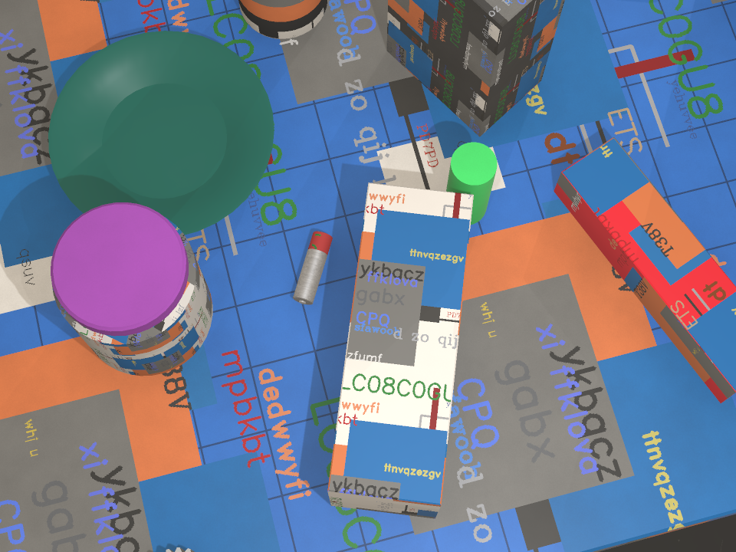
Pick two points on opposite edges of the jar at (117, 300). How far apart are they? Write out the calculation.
True size ≈ 8.7 cm
Opposite edges: (80, 334), (187, 240)
Size in the image = √((187 − 80)² + (334 − 240)²) = 142 px
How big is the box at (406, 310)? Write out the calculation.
True size ≈ 20.9 cm
Opposite edges: (382, 511), (422, 188)
Size in the image = √((422 − 382)² + (511 − 188)²) = 325 px
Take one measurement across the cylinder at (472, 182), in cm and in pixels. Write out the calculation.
True size ≈ 2.9 cm
Opposite edges: (449, 177), (491, 187)
Size in the image = √((491 − 449)² + (187 − 177)²) = 43 px
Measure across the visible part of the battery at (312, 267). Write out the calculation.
True size ≈ 5.2 cm
Opposite edges: (301, 303), (323, 232)
Size in the image = √((323 − 301)² + (303 − 232)²) = 74 px
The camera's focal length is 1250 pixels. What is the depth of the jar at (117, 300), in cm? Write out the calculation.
Distance = focal length × true size ÷ size in the image = 1250 × 8.7 ÷ 142 = 76.6 cm
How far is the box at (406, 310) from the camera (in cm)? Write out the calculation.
Distance = focal length × true size ÷ size in the image = 1250 × 20.9 ÷ 325 = 80.4 cm
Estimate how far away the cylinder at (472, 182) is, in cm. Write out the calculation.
Distance = focal length × true size ÷ size in the image = 1250 × 2.9 ÷ 43 = 84.3 cm
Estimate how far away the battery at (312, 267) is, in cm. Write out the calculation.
Distance = focal length × true size ÷ size in the image = 1250 × 5.2 ÷ 74 = 87.8 cm
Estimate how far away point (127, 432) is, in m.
0.84
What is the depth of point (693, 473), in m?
0.83
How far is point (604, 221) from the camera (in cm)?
84.7
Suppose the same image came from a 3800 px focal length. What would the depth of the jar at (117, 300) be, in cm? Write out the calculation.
Distance = focal length × true size ÷ size in the image = 3800 × 8.7 ÷ 142 = 232.8 cm
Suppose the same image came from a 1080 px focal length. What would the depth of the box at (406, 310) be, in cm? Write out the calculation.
Distance = focal length × true size ÷ size in the image = 1080 × 20.9 ÷ 325 = 69.5 cm
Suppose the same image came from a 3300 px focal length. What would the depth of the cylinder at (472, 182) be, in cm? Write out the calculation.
Distance = focal length × true size ÷ size in the image = 3300 × 2.9 ÷ 43 = 222.6 cm
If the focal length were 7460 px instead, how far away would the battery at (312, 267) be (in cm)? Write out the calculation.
Distance = focal length × true size ÷ size in the image = 7460 × 5.2 ÷ 74 = 524.2 cm
